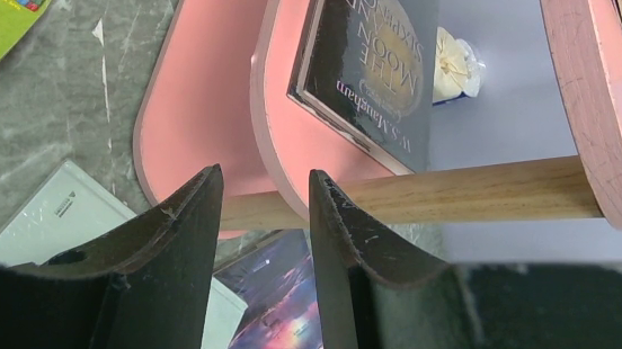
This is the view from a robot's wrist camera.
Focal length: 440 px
The fingertips would draw level with the wooden post @ 544,188 after a forward move of 2.7 cm.
Laterally, the wooden post @ 544,188 lies away from the gripper tips by 12.9 cm right.
